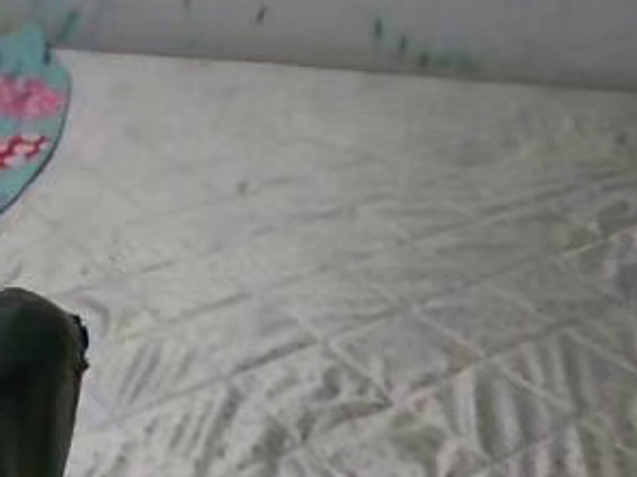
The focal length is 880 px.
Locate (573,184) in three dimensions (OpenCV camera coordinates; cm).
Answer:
(30.2, -6.2, 106.2)

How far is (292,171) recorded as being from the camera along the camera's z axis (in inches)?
41.74

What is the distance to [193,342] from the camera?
29.56 inches

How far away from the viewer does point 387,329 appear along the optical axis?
0.780 metres

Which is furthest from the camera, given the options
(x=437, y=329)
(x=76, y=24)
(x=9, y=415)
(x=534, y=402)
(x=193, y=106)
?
(x=76, y=24)

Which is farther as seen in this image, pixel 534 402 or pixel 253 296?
pixel 253 296

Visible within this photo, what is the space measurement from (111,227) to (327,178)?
0.869 ft

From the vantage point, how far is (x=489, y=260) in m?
0.898

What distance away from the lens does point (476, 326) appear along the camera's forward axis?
0.790 m

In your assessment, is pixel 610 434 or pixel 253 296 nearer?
pixel 610 434

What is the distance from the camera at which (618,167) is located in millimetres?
1111

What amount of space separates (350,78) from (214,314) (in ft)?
2.161

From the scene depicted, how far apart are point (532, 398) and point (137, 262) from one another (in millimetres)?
399

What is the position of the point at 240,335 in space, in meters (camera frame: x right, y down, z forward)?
(-0.068, 0.085, 0.760)

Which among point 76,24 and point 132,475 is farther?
point 76,24

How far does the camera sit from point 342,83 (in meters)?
1.343

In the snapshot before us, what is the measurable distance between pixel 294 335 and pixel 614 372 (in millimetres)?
272

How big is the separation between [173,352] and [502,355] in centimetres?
27.9

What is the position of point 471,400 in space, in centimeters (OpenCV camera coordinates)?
(12.2, 13.0, 69.7)

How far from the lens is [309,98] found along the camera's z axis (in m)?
1.282

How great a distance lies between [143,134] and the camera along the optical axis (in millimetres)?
1141

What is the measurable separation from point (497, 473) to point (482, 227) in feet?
1.249

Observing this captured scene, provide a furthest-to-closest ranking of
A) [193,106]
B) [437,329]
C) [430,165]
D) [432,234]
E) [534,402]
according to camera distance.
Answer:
[193,106] > [430,165] > [432,234] > [437,329] > [534,402]
